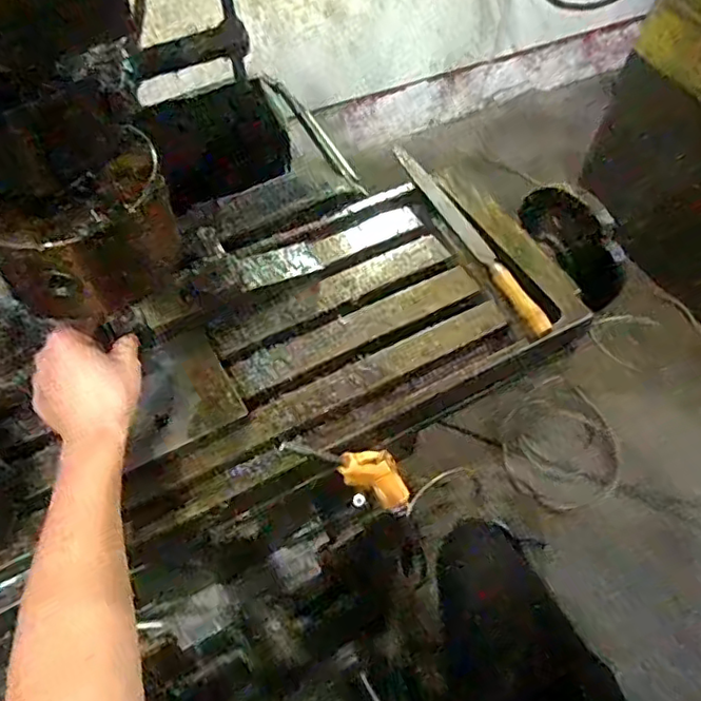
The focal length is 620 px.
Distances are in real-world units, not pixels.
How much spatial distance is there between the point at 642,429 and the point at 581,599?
0.49 metres

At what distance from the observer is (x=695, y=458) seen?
5.130ft

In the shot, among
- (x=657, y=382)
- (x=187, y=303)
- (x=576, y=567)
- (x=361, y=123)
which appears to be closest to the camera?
(x=187, y=303)

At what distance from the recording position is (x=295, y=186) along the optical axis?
0.65 m

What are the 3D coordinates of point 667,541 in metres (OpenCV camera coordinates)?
(0.731, 0.440, 1.451)

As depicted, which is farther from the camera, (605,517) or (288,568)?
(605,517)

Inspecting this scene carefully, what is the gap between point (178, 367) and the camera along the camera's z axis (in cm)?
52.9

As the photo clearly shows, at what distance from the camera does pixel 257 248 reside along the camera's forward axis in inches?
24.55

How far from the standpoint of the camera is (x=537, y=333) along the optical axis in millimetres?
566

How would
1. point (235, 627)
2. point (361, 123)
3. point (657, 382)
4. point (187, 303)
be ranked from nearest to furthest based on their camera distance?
point (187, 303) < point (235, 627) < point (657, 382) < point (361, 123)

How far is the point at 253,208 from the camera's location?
626 mm

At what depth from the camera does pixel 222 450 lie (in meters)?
0.50

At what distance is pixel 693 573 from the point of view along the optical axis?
1.41 metres

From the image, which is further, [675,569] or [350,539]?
[675,569]

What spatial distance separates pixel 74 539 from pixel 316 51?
1.70 m

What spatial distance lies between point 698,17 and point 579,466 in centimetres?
104.4

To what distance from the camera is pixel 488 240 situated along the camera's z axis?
64.1 centimetres

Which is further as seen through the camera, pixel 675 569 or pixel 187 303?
pixel 675 569

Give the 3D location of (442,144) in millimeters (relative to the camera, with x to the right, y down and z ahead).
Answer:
(316, -709, 2170)

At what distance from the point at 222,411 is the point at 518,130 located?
2.10 m

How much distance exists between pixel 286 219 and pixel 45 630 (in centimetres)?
43.9

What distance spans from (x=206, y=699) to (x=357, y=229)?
47.7 cm

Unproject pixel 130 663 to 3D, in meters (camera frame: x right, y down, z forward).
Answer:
(-0.116, 0.165, 0.325)
